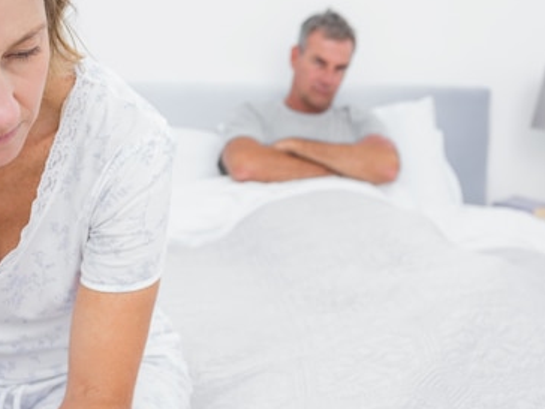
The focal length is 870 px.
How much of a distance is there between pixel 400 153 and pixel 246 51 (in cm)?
67

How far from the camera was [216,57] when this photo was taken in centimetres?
309

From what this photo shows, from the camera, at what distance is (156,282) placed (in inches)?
41.9

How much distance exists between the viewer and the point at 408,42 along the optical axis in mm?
3306

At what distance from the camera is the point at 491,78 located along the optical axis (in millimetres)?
3416

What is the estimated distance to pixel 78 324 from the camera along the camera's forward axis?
1.02 metres

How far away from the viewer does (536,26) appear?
3441 mm

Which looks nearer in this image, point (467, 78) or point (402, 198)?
point (402, 198)

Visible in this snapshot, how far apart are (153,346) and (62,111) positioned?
0.38 m

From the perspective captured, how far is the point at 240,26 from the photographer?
310 cm

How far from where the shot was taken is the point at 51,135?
107 centimetres

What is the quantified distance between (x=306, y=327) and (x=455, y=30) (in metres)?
2.04

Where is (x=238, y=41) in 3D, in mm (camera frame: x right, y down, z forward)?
(-121, -582, 3104)

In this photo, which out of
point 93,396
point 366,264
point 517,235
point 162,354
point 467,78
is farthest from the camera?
point 467,78

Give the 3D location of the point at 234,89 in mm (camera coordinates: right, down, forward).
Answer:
(-134, -403, 3042)

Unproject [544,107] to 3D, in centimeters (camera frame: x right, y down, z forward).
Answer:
(99, -36, 326)

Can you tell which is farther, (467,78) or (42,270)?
(467,78)

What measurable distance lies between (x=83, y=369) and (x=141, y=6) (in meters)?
2.17

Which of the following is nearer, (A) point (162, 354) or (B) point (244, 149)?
(A) point (162, 354)

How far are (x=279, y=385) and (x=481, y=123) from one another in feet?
7.22

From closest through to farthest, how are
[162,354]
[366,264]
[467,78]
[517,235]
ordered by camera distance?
[162,354]
[366,264]
[517,235]
[467,78]

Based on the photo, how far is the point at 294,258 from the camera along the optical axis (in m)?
1.99

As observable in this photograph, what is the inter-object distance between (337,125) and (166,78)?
2.07 feet
